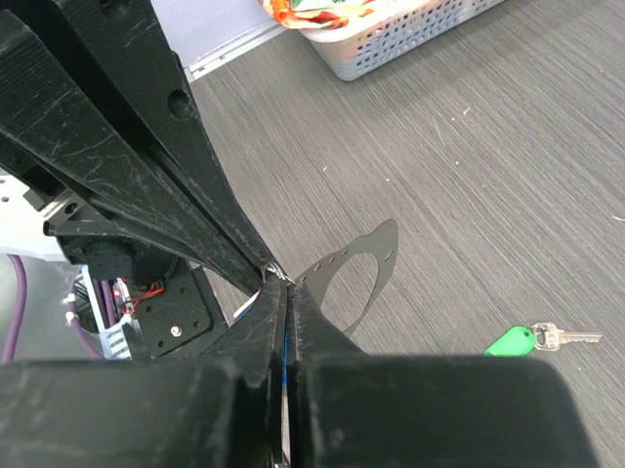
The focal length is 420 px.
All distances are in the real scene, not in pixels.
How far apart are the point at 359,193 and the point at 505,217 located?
0.144 meters

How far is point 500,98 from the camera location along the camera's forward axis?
0.471 m

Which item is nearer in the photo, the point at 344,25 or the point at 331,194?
the point at 344,25

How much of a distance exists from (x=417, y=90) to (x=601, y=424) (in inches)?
14.54

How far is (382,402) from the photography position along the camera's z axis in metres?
0.033

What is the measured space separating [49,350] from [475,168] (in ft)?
1.603

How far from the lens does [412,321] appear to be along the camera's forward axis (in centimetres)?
39.0

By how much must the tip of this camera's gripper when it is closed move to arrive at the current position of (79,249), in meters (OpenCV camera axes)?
(-0.179, -0.008, 0.183)

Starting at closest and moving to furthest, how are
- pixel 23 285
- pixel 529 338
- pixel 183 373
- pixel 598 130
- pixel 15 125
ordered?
pixel 183 373 → pixel 15 125 → pixel 529 338 → pixel 598 130 → pixel 23 285

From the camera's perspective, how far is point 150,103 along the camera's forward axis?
0.397 ft

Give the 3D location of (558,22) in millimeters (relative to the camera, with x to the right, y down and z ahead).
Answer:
(285, -246, 501)

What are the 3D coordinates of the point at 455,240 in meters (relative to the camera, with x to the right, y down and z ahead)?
(0.138, 0.006, 0.415)

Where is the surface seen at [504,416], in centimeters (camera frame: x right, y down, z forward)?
(1.5, 1.4, 3.3)

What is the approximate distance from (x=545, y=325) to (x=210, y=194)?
0.342 metres

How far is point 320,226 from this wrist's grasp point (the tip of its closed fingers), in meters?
0.297

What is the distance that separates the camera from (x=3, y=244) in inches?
12.40

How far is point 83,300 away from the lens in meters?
0.452

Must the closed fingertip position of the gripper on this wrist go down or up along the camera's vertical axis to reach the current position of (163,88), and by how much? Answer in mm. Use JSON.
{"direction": "up", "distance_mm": 63}

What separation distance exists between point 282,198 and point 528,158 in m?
0.257

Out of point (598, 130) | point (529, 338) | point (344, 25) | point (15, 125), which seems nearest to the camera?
point (15, 125)

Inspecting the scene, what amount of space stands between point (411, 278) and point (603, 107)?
274 mm

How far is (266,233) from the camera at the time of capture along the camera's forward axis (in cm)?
45.2

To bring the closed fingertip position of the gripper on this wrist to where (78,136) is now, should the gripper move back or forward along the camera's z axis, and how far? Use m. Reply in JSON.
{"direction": "back", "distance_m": 0.038}

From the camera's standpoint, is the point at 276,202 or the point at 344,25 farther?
the point at 276,202

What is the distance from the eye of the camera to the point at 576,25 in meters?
0.495

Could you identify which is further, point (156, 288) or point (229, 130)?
point (229, 130)

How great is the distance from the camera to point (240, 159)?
49.5 cm
